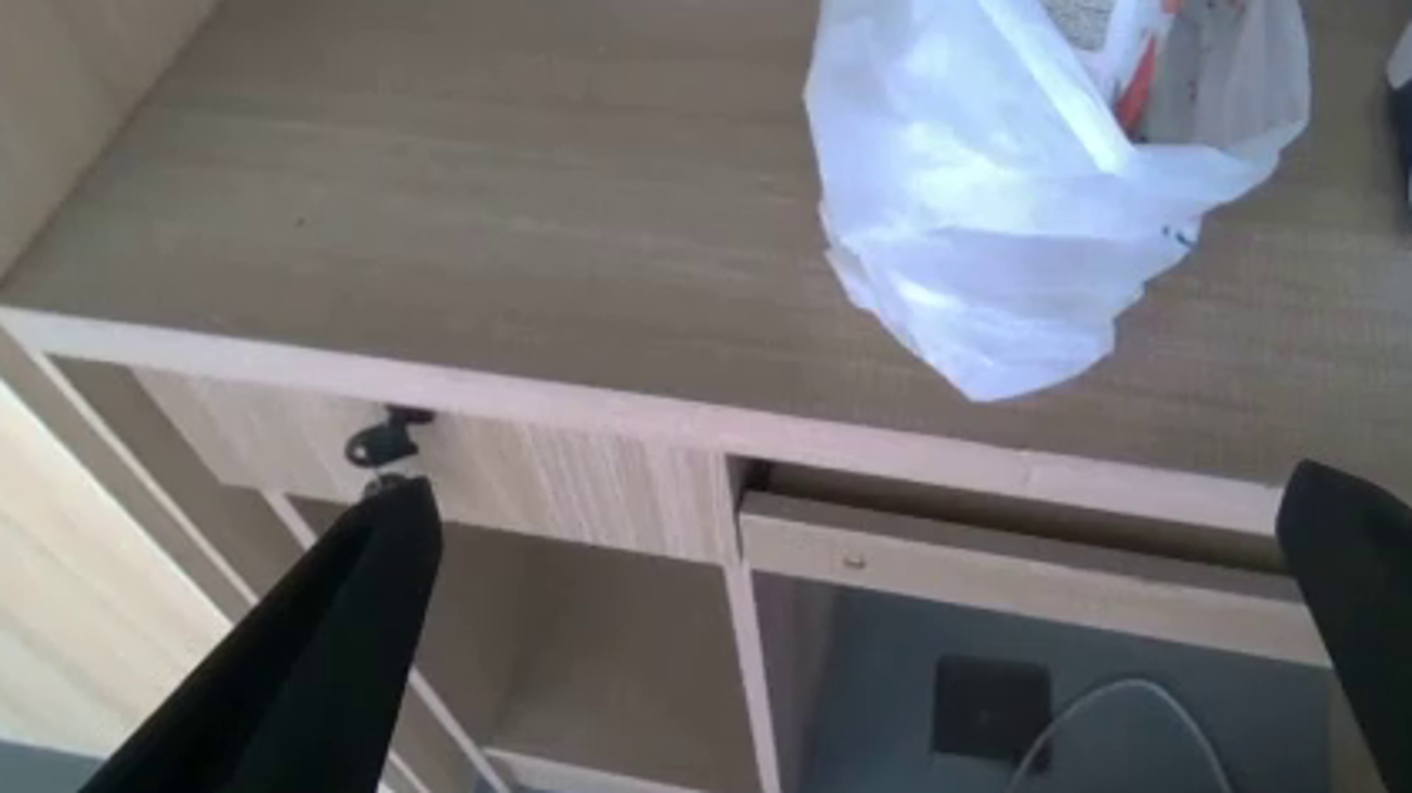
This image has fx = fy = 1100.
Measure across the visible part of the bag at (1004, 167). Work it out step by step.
Real size ~ 15.3 cm
Opposite edges: (818, 167), (1273, 167)
Apparent size = 1273 - 818 = 455 px
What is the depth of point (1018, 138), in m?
0.317
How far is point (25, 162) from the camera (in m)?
0.476
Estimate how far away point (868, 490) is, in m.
0.506
